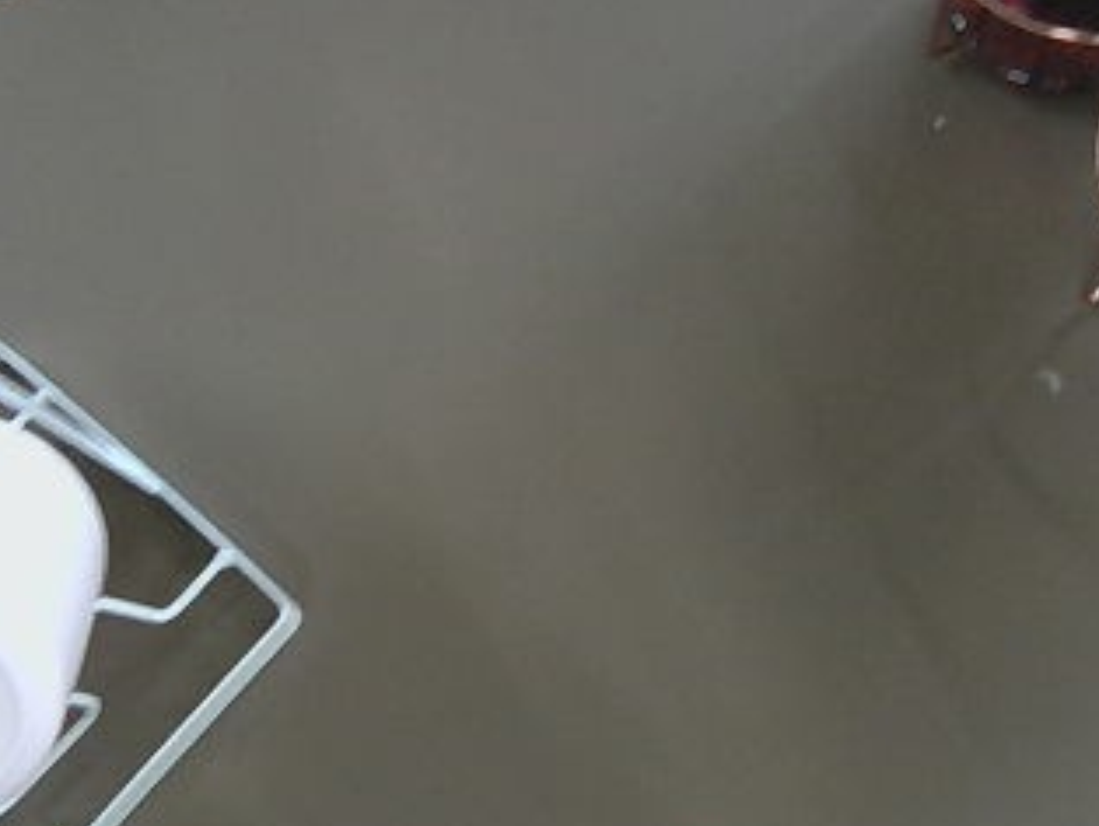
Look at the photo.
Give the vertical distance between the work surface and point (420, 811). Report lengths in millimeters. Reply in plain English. It's 0 mm up.
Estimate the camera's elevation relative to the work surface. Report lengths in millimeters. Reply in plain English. The camera is at 455 mm.
